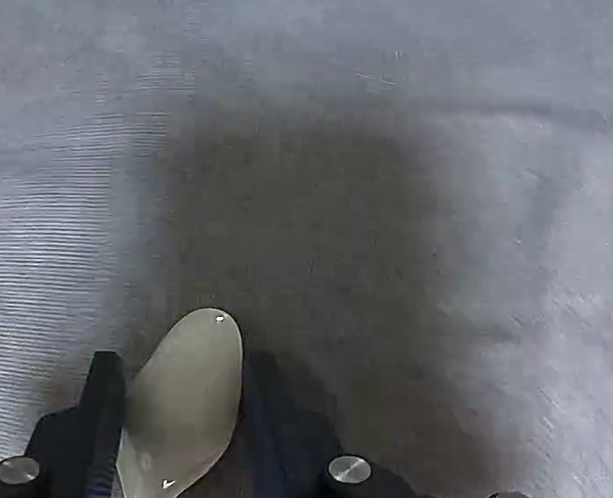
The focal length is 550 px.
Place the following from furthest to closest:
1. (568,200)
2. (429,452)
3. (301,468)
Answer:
(568,200) > (429,452) > (301,468)

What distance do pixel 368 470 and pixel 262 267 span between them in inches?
2.60

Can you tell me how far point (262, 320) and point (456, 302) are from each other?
4.8 cm

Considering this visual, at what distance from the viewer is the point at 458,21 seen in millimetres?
161

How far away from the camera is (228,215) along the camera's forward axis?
0.459 feet

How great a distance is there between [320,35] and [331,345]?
0.09 meters

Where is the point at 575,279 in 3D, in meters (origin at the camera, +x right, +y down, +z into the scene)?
(0.072, 0.009, 0.133)

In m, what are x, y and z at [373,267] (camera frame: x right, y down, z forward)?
(0.017, 0.005, 0.135)

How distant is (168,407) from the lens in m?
0.12

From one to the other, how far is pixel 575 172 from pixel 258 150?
9.1 cm

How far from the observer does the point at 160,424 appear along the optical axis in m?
0.12

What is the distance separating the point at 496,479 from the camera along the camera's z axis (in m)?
0.12

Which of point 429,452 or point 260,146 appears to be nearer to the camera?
point 429,452

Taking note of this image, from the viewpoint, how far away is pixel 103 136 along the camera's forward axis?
0.15 metres

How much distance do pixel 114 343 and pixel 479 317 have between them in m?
0.09

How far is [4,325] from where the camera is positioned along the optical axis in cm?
13.0

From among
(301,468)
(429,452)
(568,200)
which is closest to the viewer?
(301,468)

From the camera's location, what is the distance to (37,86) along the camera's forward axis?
157 mm

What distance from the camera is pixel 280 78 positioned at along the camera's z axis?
0.15 meters

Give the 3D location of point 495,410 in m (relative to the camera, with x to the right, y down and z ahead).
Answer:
(0.047, 0.038, 0.123)

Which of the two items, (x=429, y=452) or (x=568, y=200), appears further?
(x=568, y=200)

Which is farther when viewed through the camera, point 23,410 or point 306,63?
point 306,63

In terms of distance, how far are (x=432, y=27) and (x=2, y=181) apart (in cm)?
14.1
